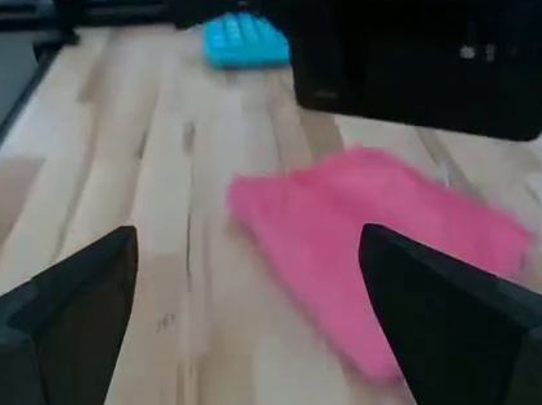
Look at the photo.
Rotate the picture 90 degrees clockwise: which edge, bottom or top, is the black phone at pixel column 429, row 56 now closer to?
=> bottom
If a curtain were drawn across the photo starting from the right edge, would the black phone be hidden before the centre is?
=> yes
